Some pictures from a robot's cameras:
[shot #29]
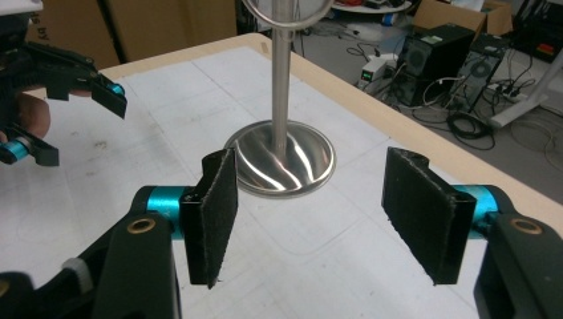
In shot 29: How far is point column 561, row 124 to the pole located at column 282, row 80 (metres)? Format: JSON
{"estimate_m": 2.041}
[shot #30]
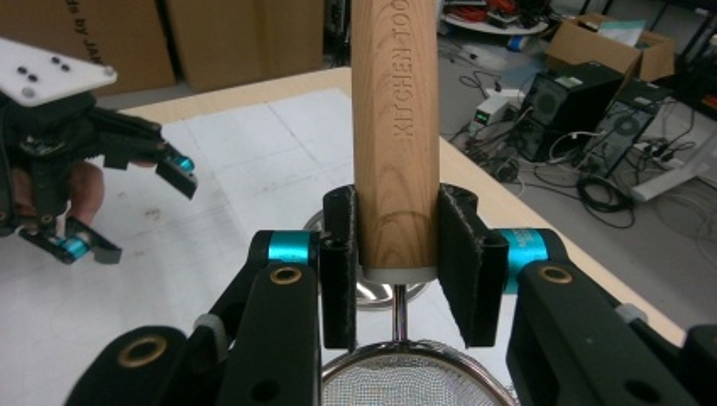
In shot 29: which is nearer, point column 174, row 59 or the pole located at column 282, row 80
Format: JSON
{"estimate": "pole located at column 282, row 80"}
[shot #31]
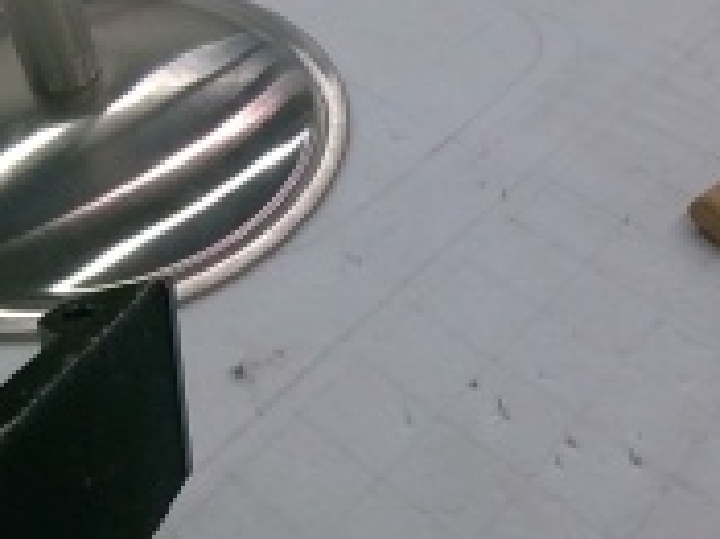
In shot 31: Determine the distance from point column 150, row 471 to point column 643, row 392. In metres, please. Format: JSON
{"estimate_m": 0.131}
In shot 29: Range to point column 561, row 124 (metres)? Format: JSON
{"estimate_m": 1.601}
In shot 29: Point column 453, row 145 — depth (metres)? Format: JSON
{"estimate_m": 0.397}
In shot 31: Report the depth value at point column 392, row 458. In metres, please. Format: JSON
{"estimate_m": 0.186}
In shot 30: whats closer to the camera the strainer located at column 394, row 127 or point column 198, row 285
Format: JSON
{"estimate": "strainer located at column 394, row 127"}
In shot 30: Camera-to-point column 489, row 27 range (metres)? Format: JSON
{"estimate_m": 2.600}
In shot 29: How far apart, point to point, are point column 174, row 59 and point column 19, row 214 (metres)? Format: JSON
{"estimate_m": 0.424}
